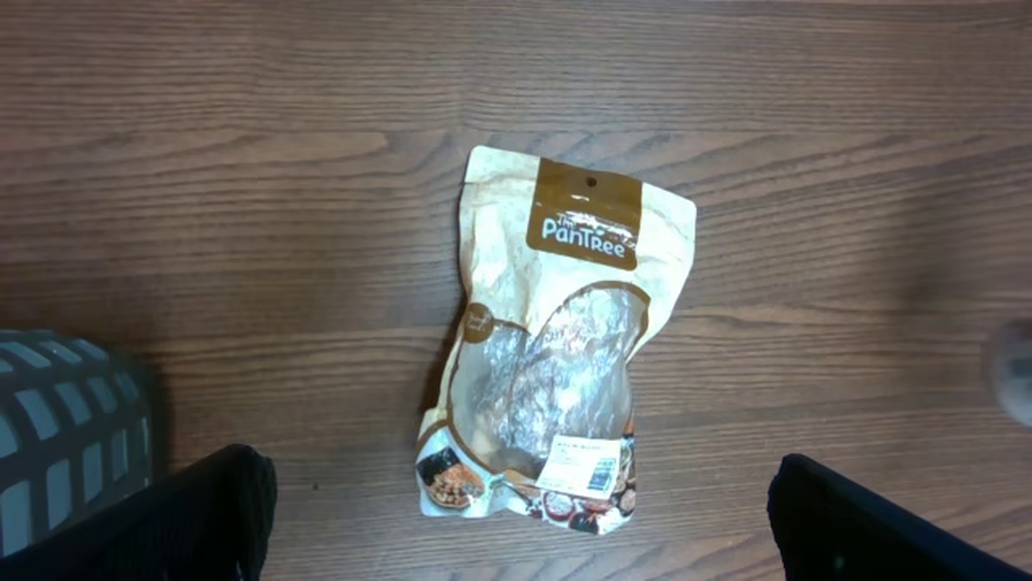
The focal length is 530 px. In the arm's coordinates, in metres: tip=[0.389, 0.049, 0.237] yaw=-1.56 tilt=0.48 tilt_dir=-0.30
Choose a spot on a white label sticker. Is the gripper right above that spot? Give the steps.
White label sticker: at (582, 467)
Spot straight below the gripper: (460, 347)
Offset right in the picture ≈ 0.073 m
Offset up in the picture ≈ -0.072 m
Picture right, in the arm's axes = (cos(yaw), sin(yaw)) = (cos(-1.56), sin(-1.56)) = (0.011, -1.000)
Picture up, in the arm's axes = (-sin(yaw), cos(yaw)) = (1.000, 0.011)
Move = offset right · picture right + offset up · picture up = 0.073 · (0.011, -1.000) + (-0.072) · (1.000, 0.011) = (-0.071, -0.074) m
Target = tip + move = (0.389, 0.049) + (-0.071, -0.074) = (0.318, -0.025) m
Distance to move = √((-0.071)² + (-0.074)²) = 0.103 m
Lined up (within 0.02 m)? 0.103 ≥ 0.02, so no
